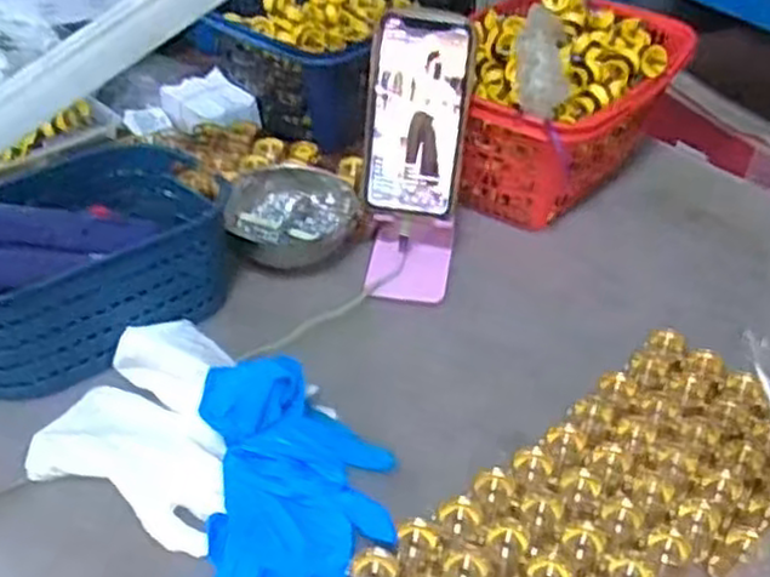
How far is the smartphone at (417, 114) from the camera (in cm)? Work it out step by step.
Opposite edges: (424, 8), (405, 214)
True size across the line of sight ≈ 16.1 cm
Size in pixels = √((424 − 405)² + (214 − 8)²) = 207 px
Focal length ≈ 840 px
Distance from the camera = focal length × true size / size in pixels = 840 × 16.1 / 207 = 65.3 cm
